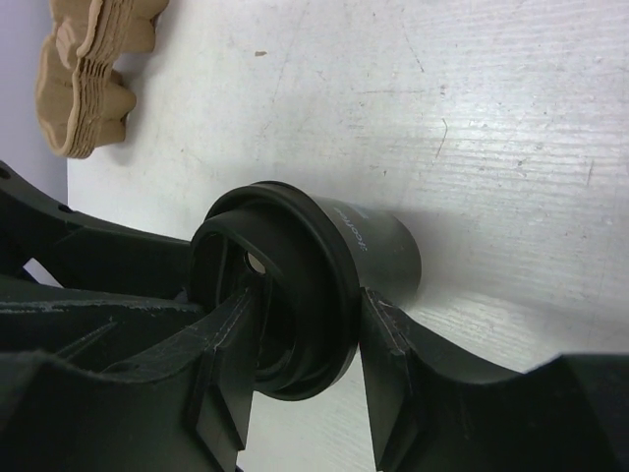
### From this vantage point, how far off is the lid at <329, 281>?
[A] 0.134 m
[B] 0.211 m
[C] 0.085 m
A

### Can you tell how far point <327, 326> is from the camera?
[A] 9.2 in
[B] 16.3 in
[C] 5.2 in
C

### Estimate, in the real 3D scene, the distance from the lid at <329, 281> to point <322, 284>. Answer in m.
0.003 m

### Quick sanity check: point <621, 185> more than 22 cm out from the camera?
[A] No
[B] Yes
A

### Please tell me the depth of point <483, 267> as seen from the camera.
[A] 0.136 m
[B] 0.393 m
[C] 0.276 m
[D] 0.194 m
D

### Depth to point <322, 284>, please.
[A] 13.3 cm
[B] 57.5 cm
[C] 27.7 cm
A

